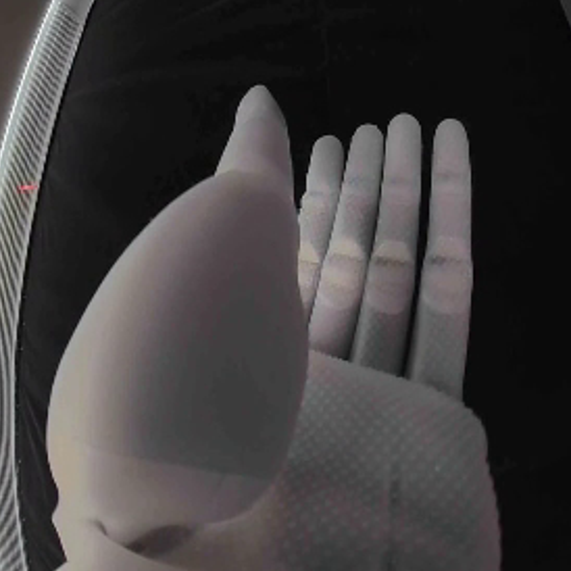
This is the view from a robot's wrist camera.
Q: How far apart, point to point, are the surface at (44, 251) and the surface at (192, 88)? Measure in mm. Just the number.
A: 909
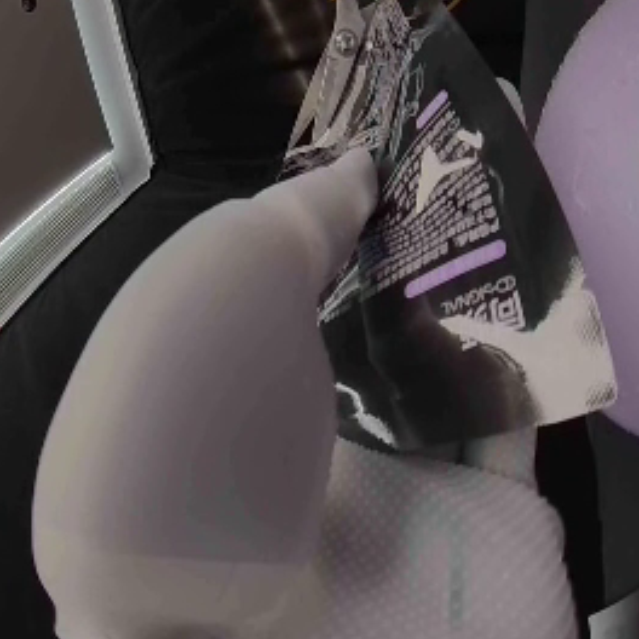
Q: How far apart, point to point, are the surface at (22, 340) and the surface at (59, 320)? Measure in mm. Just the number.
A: 180
